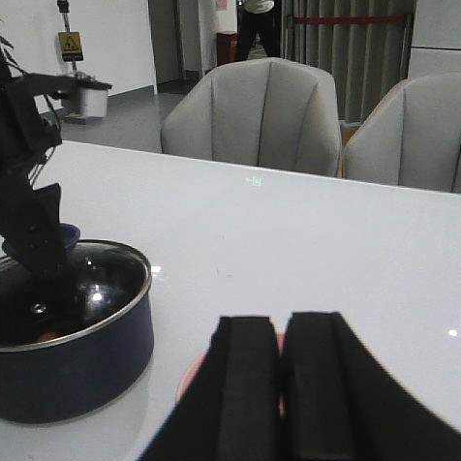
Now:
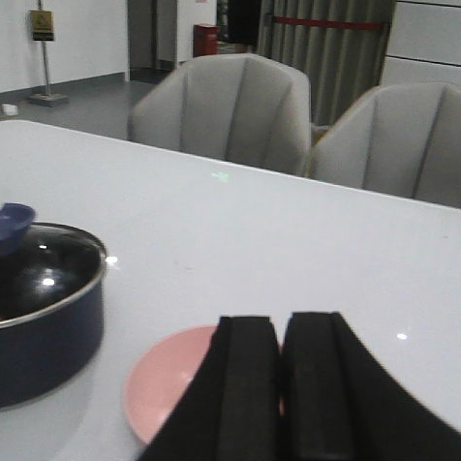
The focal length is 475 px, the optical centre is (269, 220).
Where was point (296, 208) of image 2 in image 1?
[332, 209]
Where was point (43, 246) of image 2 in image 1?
[89, 263]
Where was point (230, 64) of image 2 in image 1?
[254, 69]
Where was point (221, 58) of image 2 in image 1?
[245, 64]
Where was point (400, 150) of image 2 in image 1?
[434, 143]
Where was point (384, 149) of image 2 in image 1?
[418, 143]
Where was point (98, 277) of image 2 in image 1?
[144, 290]
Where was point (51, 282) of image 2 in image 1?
[100, 297]
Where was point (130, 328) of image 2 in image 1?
[177, 338]
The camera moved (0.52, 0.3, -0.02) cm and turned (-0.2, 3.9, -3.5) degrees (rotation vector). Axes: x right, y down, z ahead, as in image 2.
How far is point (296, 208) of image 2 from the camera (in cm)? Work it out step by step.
In image 1: (332, 209)
Lens distortion: small
Without the rotation = (332, 209) rotated by (0.2, -3.9, 3.5) degrees = (300, 210)
Disparity in x = 300 - 296 = 4 px, too small to triangulate
Estimated depth ≈ 80.1 cm
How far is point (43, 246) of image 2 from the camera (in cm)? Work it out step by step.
In image 1: (89, 263)
Lens distortion: small
Without the rotation = (89, 263) rotated by (0.2, -3.9, 3.5) degrees = (49, 250)
Disparity in x = 49 - 43 = 6 px, too small to triangulate
Estimated depth ≈ 44.3 cm
